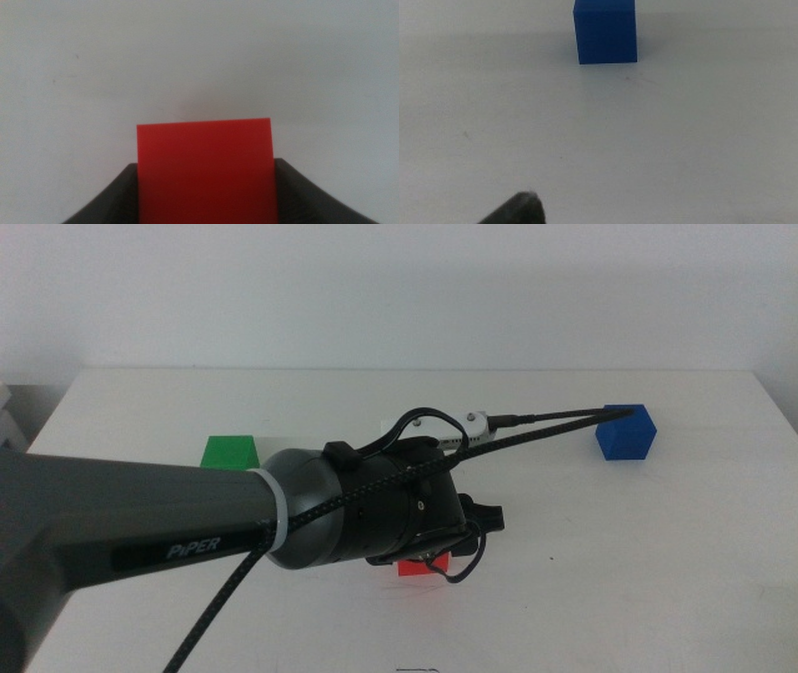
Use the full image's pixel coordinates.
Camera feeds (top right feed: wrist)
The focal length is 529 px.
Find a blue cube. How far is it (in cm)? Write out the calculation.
Position in the image: (603, 25)
Edges: (574, 26), (635, 24)
Size in the image = √((635 − 574)² + (26 − 24)²) = 61 px
Real size ≈ 5.1 cm
Distance from the camera = focal length × real size ÷ size in the image = 529 × 5.1 ÷ 61 = 44.2 cm
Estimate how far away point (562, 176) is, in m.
0.35
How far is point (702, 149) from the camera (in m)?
0.37
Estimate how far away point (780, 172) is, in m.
0.35
